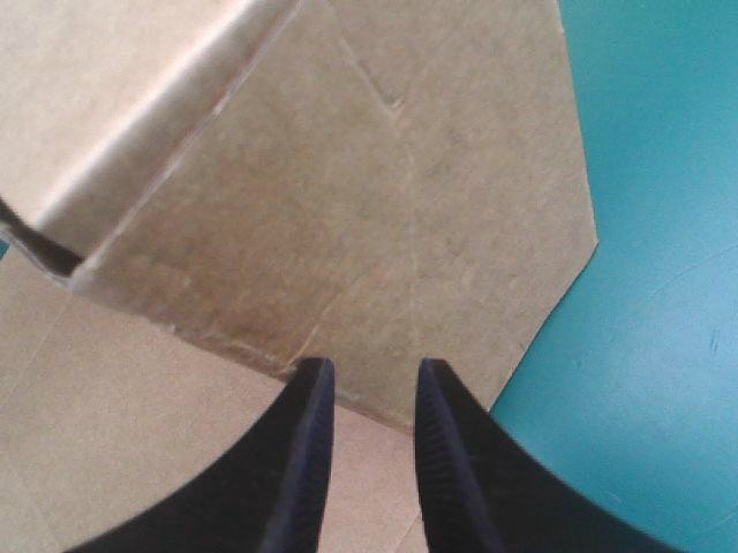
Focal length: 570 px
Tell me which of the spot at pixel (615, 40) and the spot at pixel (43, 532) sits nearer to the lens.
spot at pixel (615, 40)
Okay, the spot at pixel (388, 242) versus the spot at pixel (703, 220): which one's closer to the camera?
spot at pixel (388, 242)
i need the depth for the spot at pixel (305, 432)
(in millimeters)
88
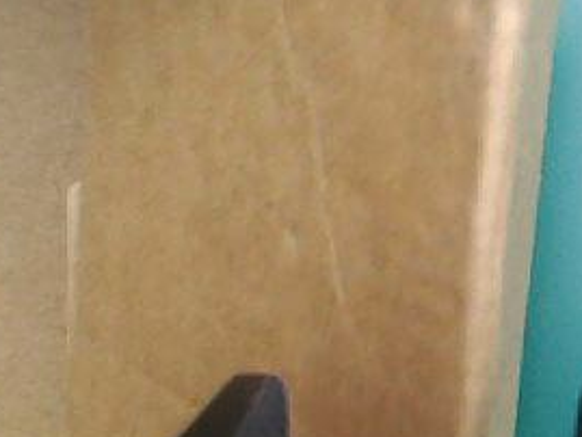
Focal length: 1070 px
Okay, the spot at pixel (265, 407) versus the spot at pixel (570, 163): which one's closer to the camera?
spot at pixel (265, 407)
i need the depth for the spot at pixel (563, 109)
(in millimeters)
253
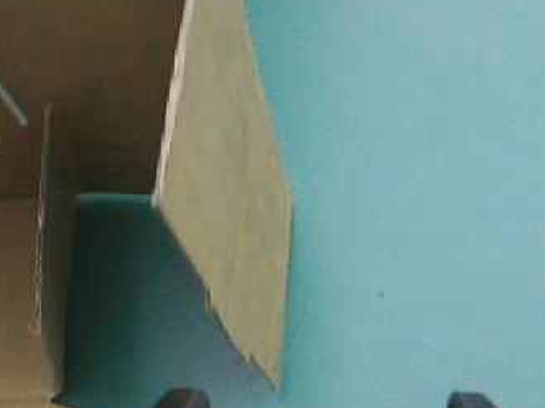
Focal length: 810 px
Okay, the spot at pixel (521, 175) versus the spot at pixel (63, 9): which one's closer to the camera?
spot at pixel (63, 9)
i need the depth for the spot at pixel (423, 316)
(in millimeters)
362
